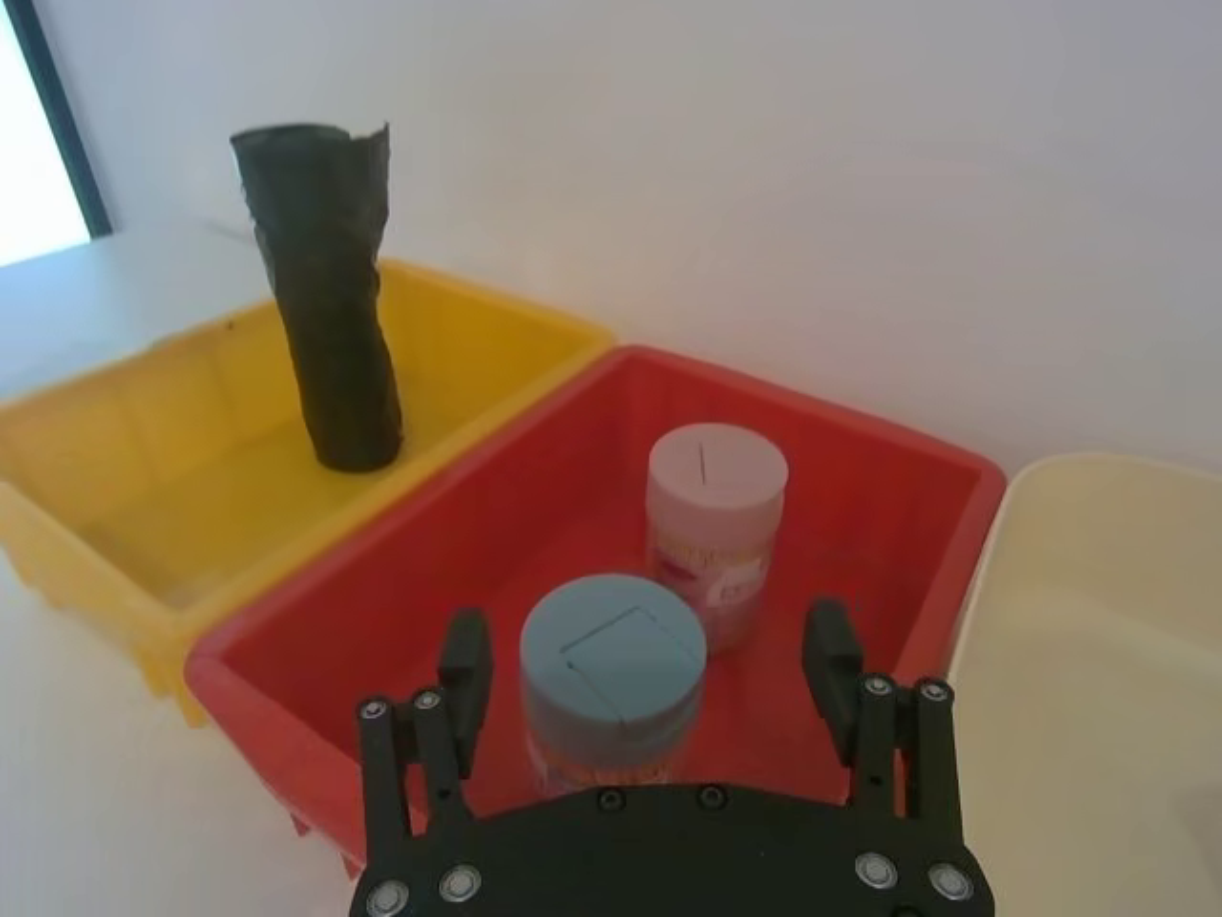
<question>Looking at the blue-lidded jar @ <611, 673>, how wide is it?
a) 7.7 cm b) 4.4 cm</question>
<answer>b) 4.4 cm</answer>
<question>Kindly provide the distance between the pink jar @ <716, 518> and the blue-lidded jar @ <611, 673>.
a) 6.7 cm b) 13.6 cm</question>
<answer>a) 6.7 cm</answer>
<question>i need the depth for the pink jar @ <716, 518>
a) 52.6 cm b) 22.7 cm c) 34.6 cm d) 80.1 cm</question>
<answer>b) 22.7 cm</answer>
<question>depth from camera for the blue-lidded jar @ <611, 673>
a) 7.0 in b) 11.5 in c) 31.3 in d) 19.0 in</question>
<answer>a) 7.0 in</answer>
